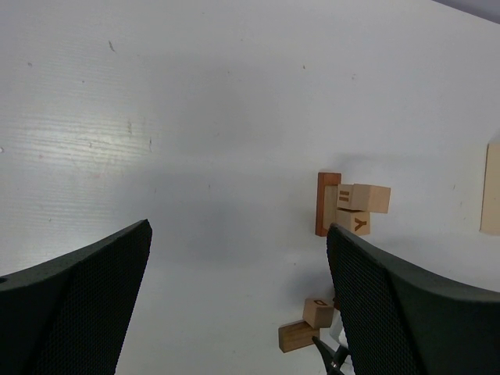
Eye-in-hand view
Scanning the photo from its right edge to its left, does the centre come after or before the tan block at (x=365, y=198)?
After
Suppose the picture is shown in a mirror. Does the reddish bar at (x=327, y=203) then appear on the right?
No
A crop window starts centred on the image; to move it farther from the reddish bar at (x=327, y=203), should it slide right or left?
Left
If someone wants the gripper to back off from the tan block at (x=365, y=198), which way, right or left, should they move it in the camera's view?
Left
